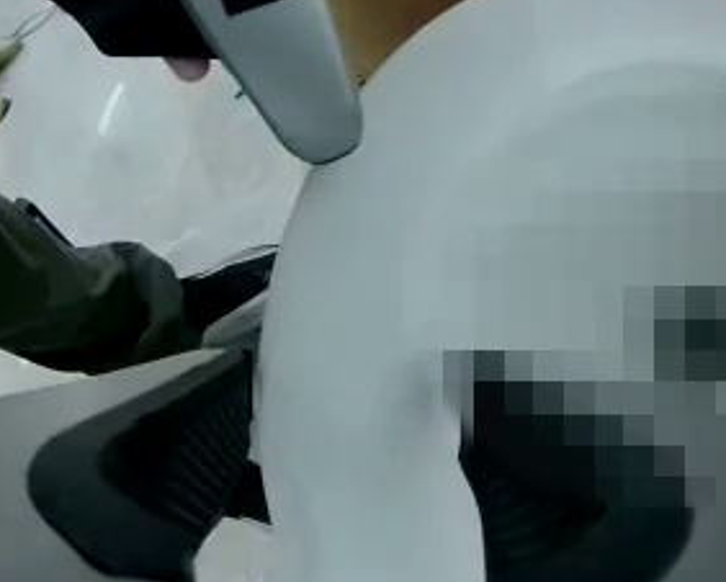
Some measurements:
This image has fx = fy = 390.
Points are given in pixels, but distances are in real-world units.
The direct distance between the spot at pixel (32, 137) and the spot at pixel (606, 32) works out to 108cm.
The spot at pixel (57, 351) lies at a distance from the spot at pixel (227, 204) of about 41cm.
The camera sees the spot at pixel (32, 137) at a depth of 70cm.
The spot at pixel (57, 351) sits 29cm from the camera.
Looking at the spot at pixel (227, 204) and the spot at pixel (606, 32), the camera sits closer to the spot at pixel (606, 32).
